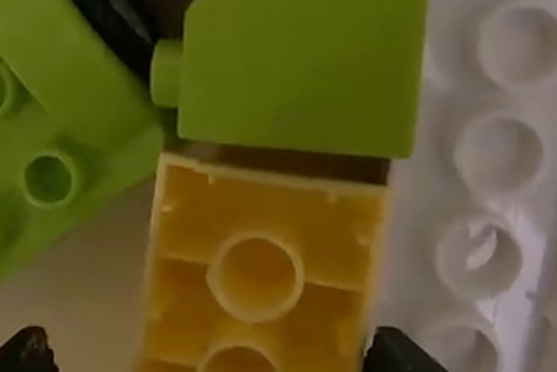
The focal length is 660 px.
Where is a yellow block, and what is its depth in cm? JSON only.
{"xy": [258, 330], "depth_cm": 8.1}
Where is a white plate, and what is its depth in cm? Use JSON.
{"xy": [529, 122], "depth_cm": 9.8}
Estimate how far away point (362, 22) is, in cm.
7.8
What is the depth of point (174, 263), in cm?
8.3
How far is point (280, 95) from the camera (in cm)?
8.0
